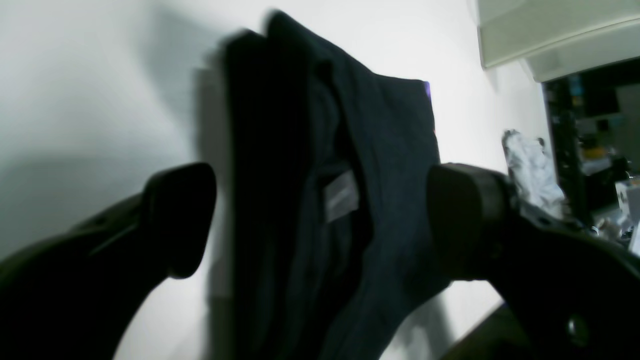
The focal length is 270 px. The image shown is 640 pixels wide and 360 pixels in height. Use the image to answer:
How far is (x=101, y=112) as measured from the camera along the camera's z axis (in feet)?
0.399

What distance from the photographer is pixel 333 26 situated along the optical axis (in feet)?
0.763

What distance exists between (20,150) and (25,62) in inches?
1.43

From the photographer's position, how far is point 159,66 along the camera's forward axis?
0.139 meters

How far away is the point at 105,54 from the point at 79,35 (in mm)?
11

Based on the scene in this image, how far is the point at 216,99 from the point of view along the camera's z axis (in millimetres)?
158

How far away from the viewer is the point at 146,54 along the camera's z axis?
0.135 meters

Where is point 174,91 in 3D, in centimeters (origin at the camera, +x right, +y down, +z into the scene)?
(-8.0, -4.8, 14.3)

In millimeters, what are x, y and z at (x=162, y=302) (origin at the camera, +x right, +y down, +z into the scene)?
(-81, 60, 135)

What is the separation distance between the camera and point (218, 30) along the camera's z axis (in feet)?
0.537

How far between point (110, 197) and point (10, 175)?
0.032 metres

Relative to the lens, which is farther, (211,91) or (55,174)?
(211,91)

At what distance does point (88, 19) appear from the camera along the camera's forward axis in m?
0.122

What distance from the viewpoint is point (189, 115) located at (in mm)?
148

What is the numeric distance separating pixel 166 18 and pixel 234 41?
38 millimetres

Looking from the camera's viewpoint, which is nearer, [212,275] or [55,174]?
[55,174]

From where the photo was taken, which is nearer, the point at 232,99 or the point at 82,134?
the point at 82,134

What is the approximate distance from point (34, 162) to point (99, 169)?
0.068 feet

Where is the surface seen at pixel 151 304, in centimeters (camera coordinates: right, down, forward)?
(-8.5, 6.0, 13.2)

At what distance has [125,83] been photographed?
12.9 cm
